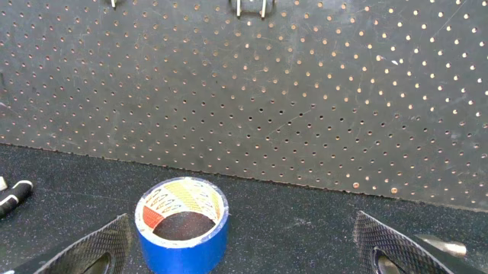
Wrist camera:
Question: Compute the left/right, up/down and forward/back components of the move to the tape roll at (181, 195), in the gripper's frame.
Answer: 0.074 metres to the left, then 0.123 metres down, then 0.152 metres forward

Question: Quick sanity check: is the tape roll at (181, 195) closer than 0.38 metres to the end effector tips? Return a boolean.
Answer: true

